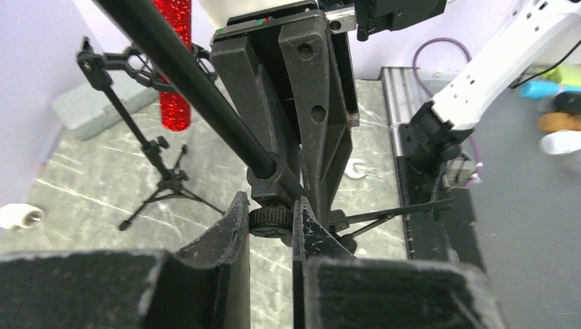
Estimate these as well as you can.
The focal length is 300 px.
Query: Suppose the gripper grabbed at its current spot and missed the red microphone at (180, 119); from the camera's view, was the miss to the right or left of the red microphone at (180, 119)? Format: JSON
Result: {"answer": "right"}
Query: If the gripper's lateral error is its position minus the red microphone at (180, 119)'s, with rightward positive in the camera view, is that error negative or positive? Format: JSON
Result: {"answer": "positive"}
